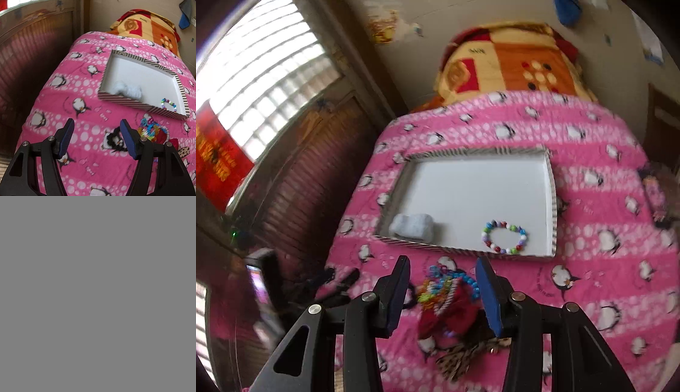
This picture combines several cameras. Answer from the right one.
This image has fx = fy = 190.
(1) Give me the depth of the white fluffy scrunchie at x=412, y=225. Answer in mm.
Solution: The depth is 331 mm.
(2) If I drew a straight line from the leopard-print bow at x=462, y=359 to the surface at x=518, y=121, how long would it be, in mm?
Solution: About 522 mm, straight-line.
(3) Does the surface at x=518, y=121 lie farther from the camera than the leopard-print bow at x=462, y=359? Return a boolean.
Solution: True
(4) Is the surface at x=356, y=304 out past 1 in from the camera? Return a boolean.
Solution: True
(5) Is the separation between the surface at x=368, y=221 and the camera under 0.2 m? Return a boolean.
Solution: False
